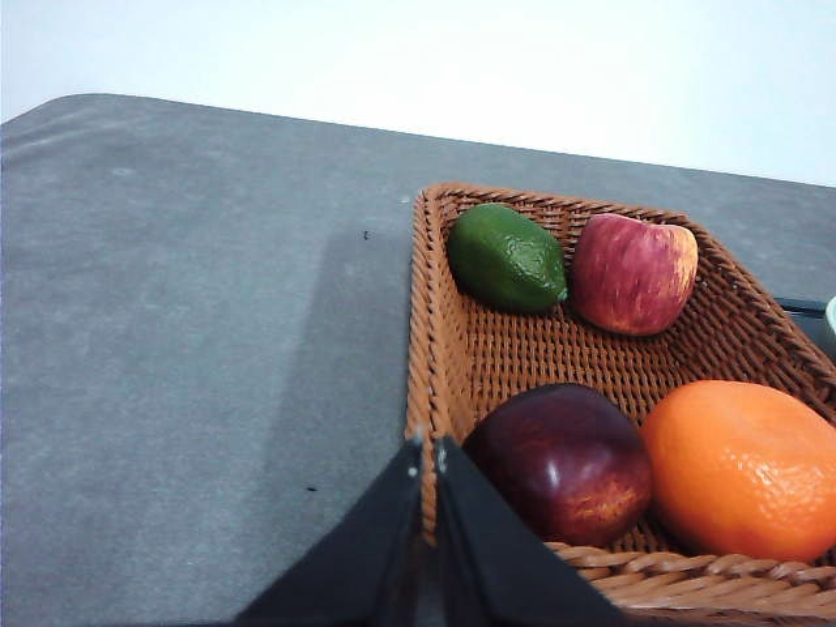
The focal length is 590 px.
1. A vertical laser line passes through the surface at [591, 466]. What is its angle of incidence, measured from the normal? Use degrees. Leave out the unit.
31
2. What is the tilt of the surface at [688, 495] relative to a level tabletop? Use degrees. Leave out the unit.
77
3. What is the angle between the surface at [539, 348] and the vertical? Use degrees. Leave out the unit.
89
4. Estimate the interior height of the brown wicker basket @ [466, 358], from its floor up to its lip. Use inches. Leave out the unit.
2.2
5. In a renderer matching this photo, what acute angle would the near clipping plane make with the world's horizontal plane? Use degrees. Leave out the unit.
57
